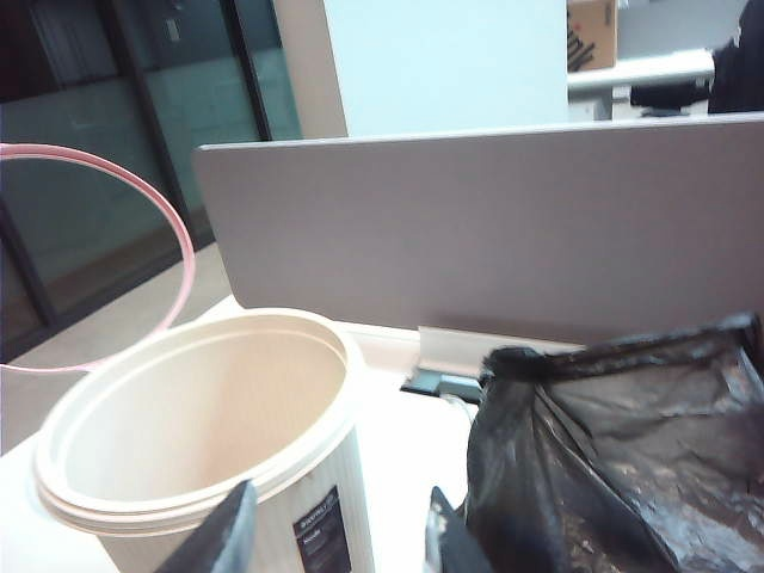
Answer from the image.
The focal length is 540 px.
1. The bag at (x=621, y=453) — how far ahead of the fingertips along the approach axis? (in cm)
17.2 cm
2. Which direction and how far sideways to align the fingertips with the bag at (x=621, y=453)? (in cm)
Right: 14.8 cm
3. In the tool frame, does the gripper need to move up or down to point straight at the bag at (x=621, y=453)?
Down
